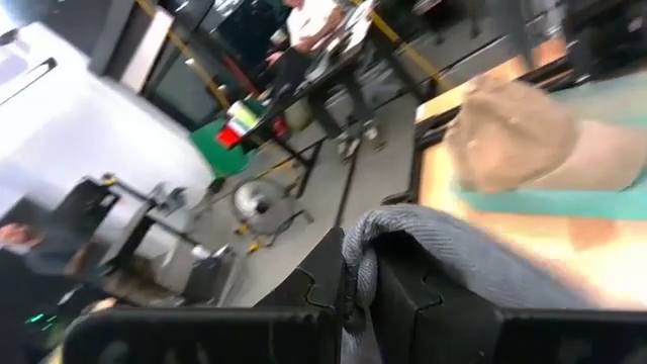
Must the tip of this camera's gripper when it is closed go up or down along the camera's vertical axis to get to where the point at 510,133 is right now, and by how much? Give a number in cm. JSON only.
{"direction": "up", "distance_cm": 8.8}

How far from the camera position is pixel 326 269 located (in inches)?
2.92

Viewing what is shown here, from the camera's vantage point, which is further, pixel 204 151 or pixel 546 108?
pixel 204 151

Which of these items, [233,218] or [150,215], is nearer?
[150,215]

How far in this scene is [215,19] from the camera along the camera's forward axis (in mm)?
3704

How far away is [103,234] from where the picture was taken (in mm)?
2890

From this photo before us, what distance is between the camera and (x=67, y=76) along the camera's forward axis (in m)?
4.173

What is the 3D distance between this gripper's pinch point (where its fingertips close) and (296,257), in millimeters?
2542

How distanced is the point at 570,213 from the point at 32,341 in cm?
340.3

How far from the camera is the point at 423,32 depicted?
3219 millimetres

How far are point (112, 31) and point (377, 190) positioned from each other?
12.564ft

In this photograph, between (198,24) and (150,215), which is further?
(198,24)

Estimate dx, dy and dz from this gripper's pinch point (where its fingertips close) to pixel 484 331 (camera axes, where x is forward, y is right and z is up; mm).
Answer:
(-66, 11, 0)

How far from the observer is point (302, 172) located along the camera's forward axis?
3.451 metres

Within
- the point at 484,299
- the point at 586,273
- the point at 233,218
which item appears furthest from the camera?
the point at 233,218

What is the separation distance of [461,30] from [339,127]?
4.376 feet

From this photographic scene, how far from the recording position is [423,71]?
2.720 meters

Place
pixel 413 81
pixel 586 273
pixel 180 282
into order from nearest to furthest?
pixel 586 273, pixel 413 81, pixel 180 282

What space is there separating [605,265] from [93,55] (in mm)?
5308

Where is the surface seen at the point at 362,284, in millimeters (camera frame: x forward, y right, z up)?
(85, 9, -26)

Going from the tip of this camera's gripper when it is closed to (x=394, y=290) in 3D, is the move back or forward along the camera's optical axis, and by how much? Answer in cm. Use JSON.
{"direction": "back", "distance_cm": 3.6}

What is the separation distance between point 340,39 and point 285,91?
53.4 centimetres

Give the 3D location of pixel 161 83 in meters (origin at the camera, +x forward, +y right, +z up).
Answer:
(4.619, -2.349, 1.446)

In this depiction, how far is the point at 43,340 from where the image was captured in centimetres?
246.0

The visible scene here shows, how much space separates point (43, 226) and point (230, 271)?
156.6 cm

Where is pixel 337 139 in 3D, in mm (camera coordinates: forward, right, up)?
(3246, 105, 456)

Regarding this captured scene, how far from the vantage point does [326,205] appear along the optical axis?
2747 millimetres
